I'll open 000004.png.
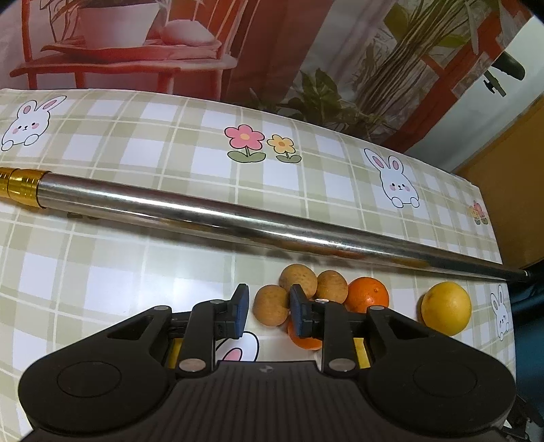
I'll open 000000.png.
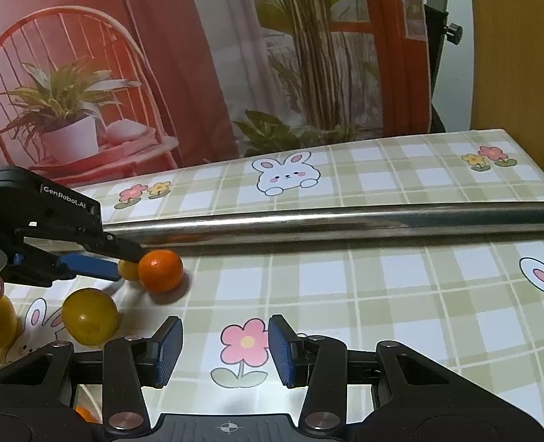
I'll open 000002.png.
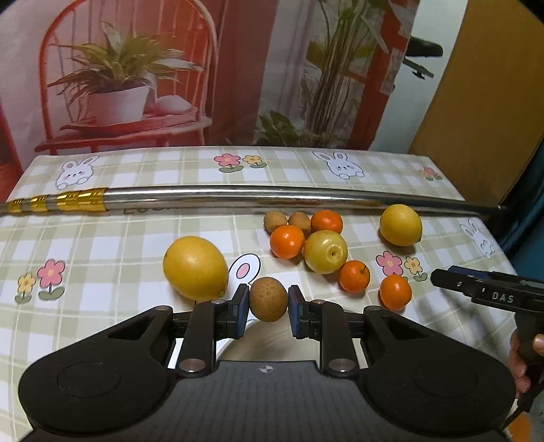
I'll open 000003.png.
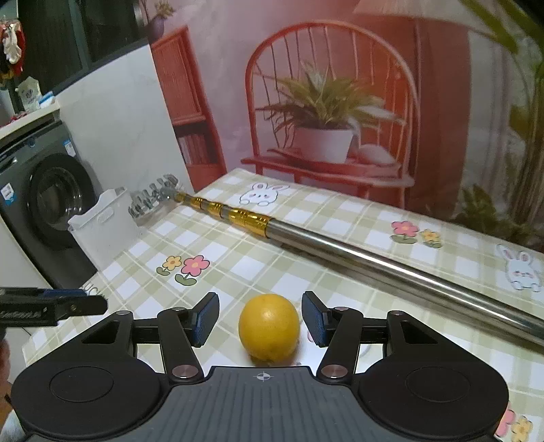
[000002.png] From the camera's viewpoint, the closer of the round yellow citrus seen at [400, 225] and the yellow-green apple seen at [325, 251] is the yellow-green apple.
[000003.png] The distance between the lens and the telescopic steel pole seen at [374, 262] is 27 cm.
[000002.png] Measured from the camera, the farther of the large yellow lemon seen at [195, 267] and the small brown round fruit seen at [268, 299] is the large yellow lemon.
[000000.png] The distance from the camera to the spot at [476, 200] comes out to 30 cm.
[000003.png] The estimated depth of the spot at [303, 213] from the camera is 42 cm.
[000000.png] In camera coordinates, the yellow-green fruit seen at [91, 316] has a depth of 22 cm.
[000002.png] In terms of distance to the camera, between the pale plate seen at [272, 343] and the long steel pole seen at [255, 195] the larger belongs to the long steel pole.
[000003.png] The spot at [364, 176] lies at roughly 57 cm from the camera.
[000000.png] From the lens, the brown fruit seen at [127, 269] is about 28 cm away.
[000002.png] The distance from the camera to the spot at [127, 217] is 27 cm.
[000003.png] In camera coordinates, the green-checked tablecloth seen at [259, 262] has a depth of 34 cm.
